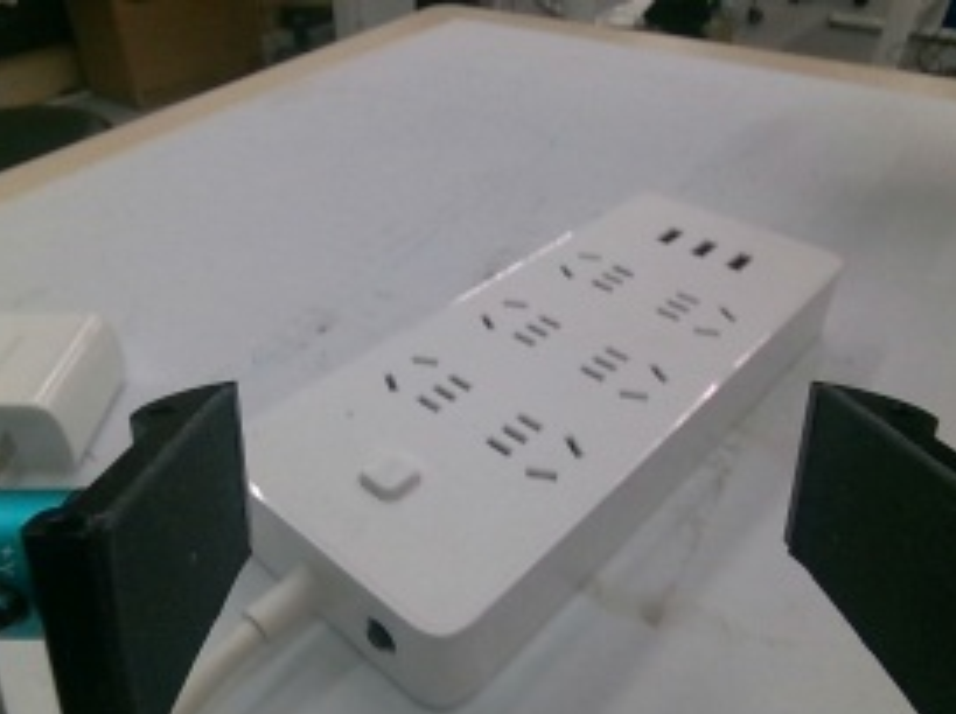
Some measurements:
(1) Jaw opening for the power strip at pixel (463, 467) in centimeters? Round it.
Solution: 9 cm wide.
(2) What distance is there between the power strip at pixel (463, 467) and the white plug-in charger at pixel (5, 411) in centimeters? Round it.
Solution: 13 cm
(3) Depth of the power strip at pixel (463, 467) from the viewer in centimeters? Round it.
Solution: 19 cm from the camera.
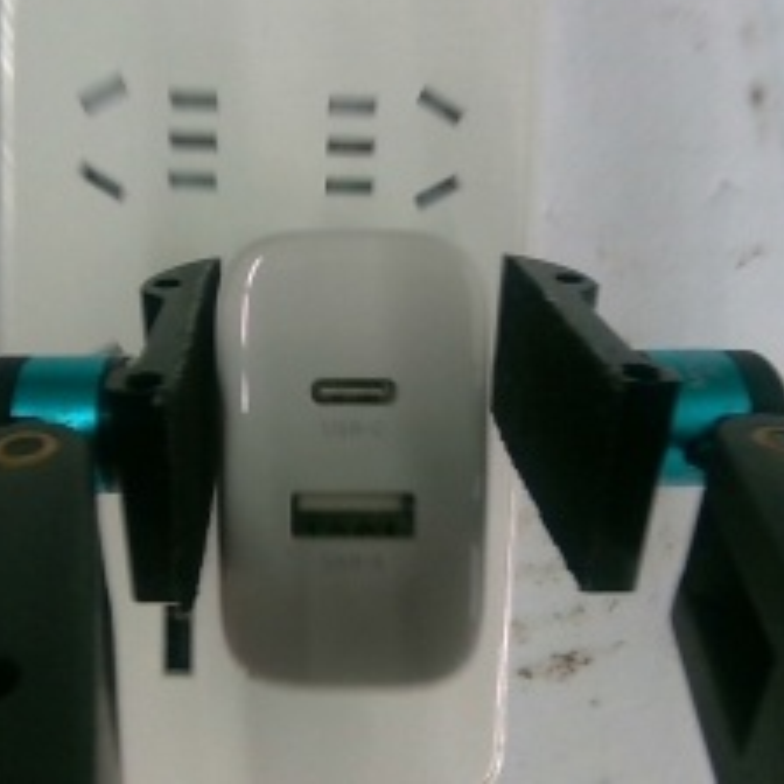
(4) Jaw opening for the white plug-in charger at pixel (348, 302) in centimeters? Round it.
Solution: 3 cm wide.
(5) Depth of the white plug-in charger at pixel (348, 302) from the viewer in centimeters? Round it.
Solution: 8 cm from the camera.
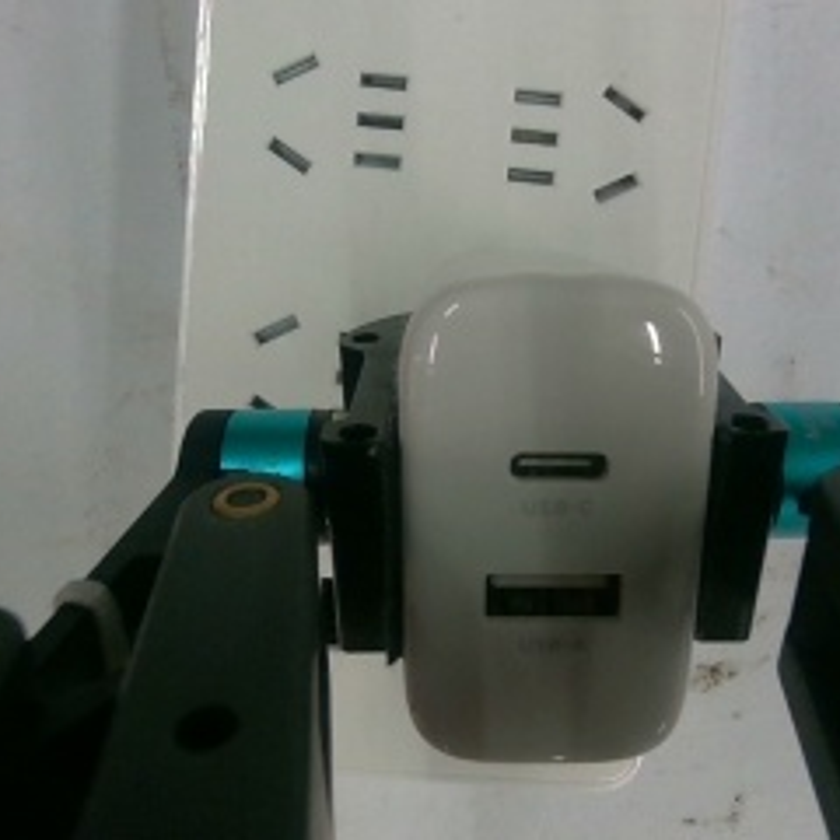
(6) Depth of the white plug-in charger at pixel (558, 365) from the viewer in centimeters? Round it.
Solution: 8 cm from the camera.
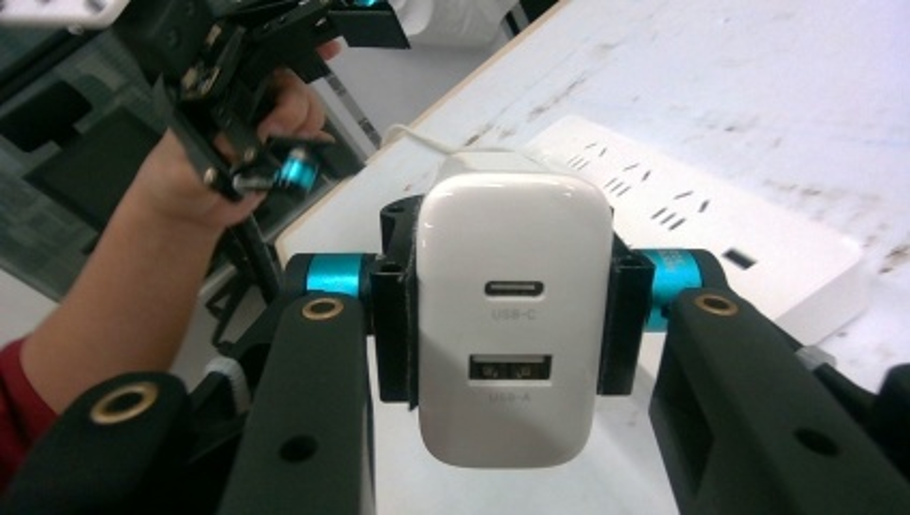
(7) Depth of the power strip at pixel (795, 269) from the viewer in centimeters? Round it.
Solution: 17 cm from the camera.
